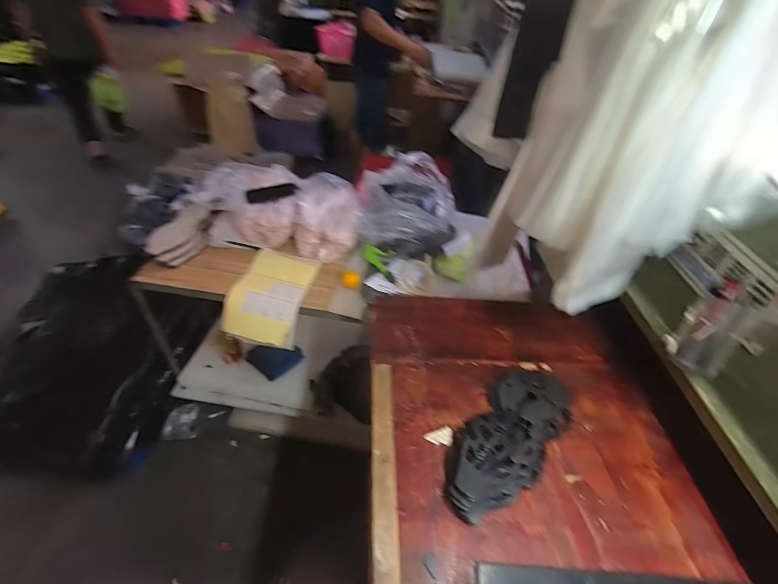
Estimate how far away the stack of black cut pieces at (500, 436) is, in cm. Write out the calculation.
Opposite edges: (555, 376), (453, 511)
True size ≈ 27.8 cm
Size in pixels = sqrt((555 - 453)^2 + (511 - 376)^2) = 169 px
Focal length ≈ 380 px
Depth = focal length * true size / size in pixels = 380 * 27.8 / 169 = 62.5 cm
